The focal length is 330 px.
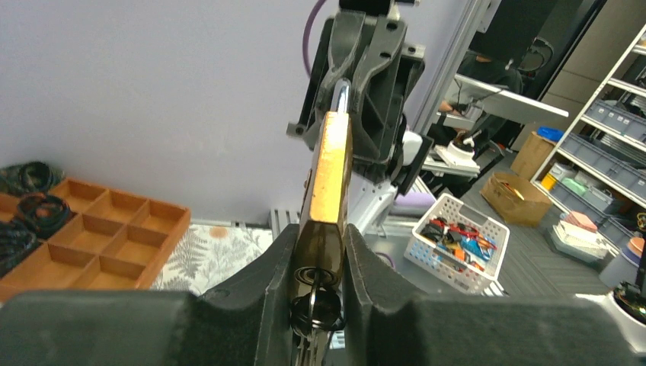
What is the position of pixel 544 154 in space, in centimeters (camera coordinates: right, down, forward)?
(253.5, -37.1, 374.5)

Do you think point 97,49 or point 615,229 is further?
point 615,229

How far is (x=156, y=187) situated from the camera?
2.453 ft

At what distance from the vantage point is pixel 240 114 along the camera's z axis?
69.3 centimetres

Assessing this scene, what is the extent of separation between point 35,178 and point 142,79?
0.900ft

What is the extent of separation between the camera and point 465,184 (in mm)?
1687

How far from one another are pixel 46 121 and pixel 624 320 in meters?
1.302

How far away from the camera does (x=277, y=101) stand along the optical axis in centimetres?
69.4

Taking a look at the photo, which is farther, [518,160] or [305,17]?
[518,160]

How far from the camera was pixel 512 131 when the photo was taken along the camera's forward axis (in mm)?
4289

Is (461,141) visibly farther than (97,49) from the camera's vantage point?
Yes

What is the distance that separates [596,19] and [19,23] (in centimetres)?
516.1

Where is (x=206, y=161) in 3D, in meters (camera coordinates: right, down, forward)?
(-0.266, -0.057, 0.738)

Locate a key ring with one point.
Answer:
(315, 311)

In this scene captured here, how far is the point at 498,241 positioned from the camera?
0.928 meters

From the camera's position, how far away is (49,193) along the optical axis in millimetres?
624

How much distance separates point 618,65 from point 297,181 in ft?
13.456

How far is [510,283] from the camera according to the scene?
2.185m
